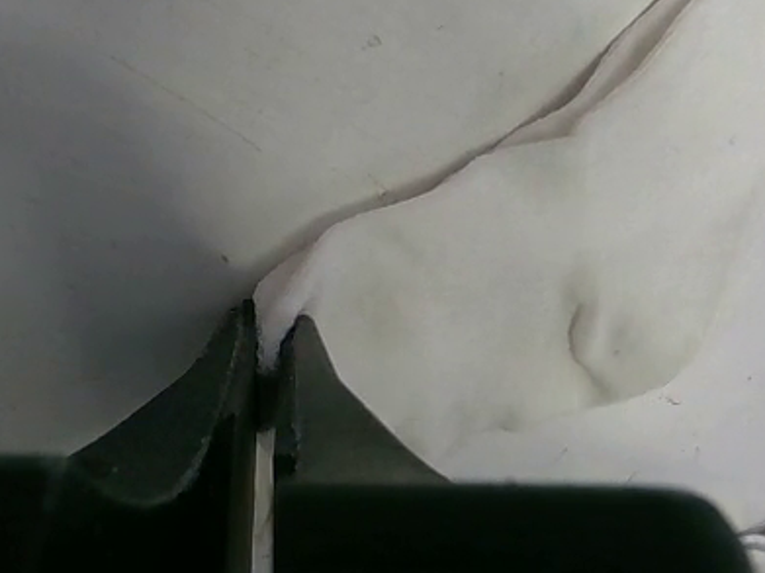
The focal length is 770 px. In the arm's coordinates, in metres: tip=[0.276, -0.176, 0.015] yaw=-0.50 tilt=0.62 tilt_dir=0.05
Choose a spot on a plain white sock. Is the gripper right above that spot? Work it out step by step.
Plain white sock: pixel (603, 294)
Spot straight below the gripper: (257, 307)
Offset right in the image ~ 0.096 m
Offset up in the image ~ -0.026 m
Image right, in the arm's axes = (cos(yaw), sin(yaw)) = (cos(-0.50), sin(-0.50)) = (0.878, -0.479)
Image up, in the arm's axes = (-sin(yaw), cos(yaw)) = (0.479, 0.878)
Move = offset right * image right + offset up * image up = 0.096 * (0.878, -0.479) + (-0.026) * (0.479, 0.878) = (0.072, -0.069) m
Goal = tip + move = (0.276, -0.176) + (0.072, -0.069) = (0.348, -0.245) m
Length of the move = sqrt(0.072**2 + (-0.069)**2) = 0.100 m
Lined up (within 0.02 m)? 0.100 >= 0.02, so no
